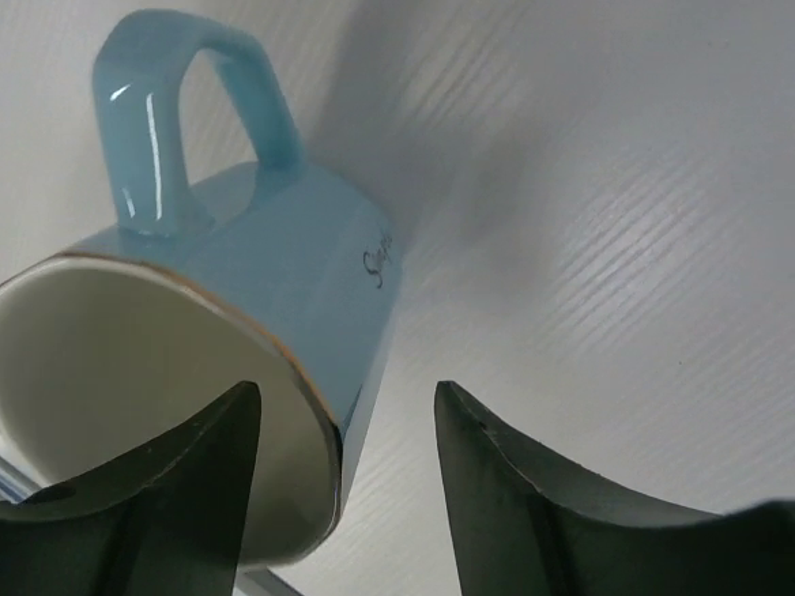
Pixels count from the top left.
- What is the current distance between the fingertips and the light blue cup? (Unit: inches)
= 2.8
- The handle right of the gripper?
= no
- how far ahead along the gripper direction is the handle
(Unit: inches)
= 0.5
